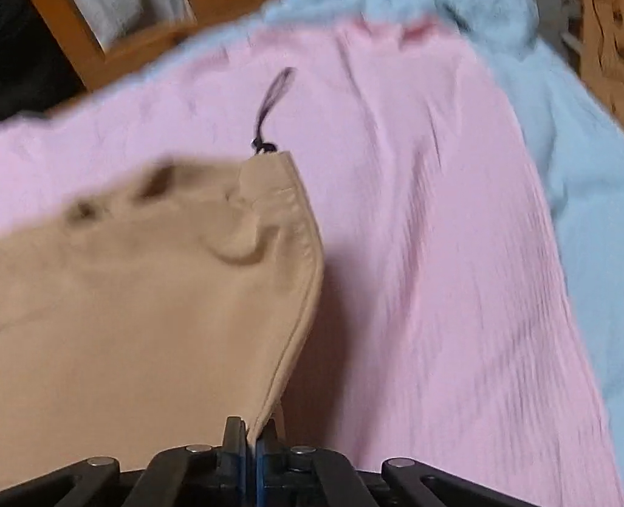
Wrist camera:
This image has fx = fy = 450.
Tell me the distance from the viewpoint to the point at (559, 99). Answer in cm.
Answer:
37.4
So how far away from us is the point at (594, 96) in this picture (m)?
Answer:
0.359
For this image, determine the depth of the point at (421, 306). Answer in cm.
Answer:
26.2
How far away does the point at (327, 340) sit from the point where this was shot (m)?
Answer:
0.263
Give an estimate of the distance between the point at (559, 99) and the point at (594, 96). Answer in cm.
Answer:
3.6
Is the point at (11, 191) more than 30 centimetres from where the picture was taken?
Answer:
Yes
